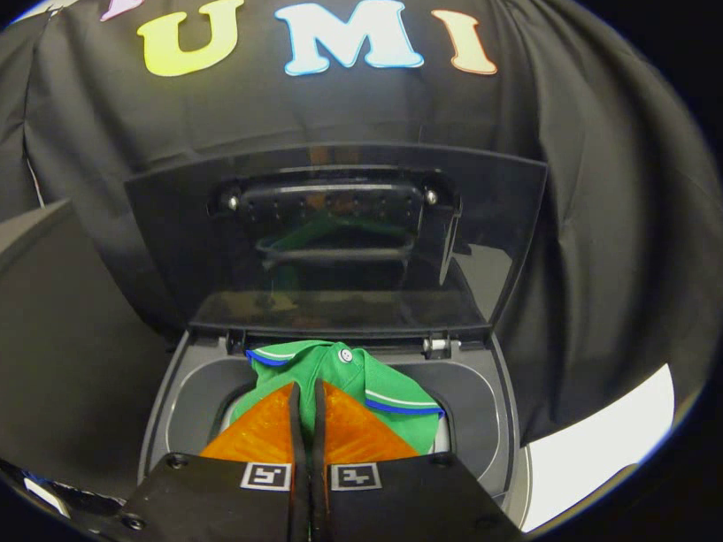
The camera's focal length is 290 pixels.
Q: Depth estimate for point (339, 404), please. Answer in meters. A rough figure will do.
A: 0.11
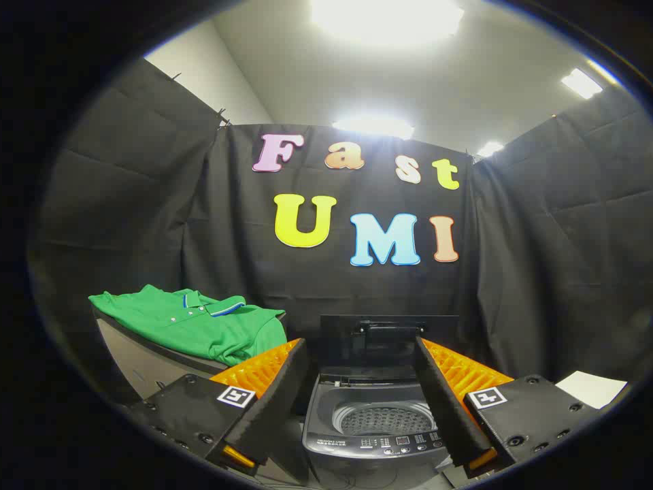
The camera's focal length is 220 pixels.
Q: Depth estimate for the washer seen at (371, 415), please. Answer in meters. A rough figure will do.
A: 0.41
